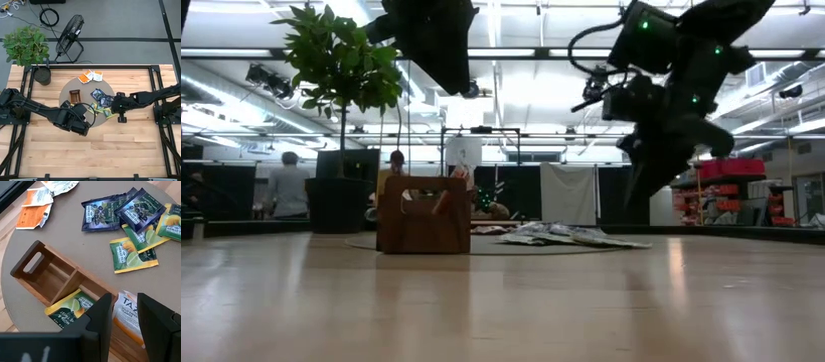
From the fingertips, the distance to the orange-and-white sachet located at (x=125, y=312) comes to 99 mm.
